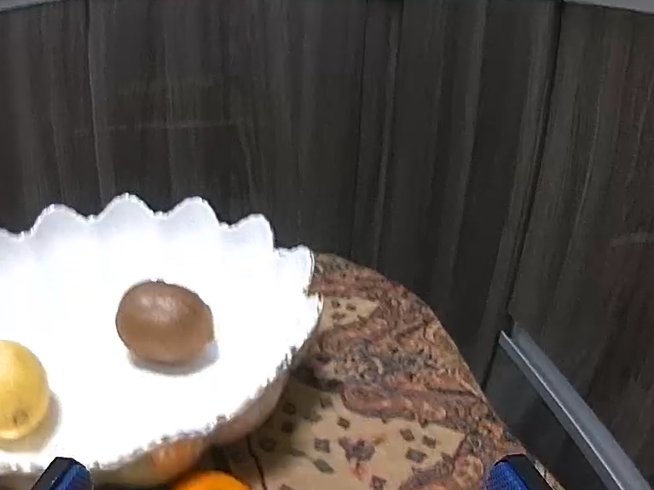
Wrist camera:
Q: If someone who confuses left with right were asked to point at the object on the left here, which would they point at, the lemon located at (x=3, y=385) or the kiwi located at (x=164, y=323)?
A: the kiwi
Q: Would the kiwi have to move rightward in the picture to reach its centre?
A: yes
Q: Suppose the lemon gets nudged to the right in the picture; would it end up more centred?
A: yes
